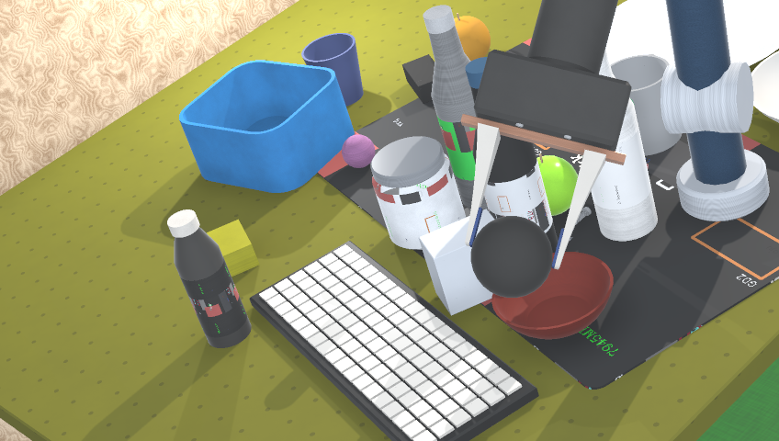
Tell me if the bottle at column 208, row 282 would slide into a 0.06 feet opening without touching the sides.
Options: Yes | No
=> No
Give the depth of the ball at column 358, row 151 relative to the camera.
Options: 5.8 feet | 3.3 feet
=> 5.8 feet
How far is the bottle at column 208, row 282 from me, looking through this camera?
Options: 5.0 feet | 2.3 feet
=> 5.0 feet
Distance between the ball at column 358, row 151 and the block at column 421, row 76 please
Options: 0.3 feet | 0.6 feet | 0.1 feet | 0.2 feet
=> 0.6 feet
